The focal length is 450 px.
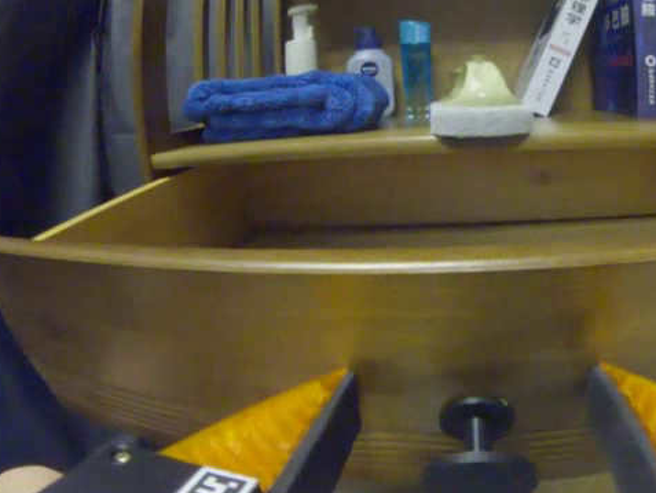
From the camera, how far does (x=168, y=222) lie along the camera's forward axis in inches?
14.40

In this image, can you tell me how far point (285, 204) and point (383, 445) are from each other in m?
0.362

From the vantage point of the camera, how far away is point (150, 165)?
37.7cm

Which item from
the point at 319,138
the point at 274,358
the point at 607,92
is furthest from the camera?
the point at 607,92

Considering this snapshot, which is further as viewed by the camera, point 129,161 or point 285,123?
point 129,161

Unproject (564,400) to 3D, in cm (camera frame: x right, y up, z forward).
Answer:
(7.8, -6.5, 13.4)

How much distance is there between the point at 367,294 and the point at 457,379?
4.6 centimetres

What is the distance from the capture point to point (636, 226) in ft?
1.214

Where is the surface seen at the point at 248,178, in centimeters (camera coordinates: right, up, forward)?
(-9.0, 8.2, 48.8)

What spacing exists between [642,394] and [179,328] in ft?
0.531

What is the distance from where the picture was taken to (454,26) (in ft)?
1.838

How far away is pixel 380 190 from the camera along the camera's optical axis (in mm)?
452

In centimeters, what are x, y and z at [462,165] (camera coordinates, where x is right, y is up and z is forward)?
(12.9, 9.0, 41.6)

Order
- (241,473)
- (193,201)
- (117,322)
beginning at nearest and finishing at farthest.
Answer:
1. (241,473)
2. (117,322)
3. (193,201)

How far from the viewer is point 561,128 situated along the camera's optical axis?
0.312 m

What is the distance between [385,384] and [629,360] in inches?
3.32

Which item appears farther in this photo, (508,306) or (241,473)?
(508,306)

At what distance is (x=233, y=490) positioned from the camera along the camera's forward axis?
0.259 ft

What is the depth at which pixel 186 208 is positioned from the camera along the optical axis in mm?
394

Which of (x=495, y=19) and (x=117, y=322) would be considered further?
(x=495, y=19)

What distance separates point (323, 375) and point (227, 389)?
4.9 cm

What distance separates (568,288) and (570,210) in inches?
13.33

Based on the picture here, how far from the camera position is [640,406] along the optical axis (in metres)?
0.097
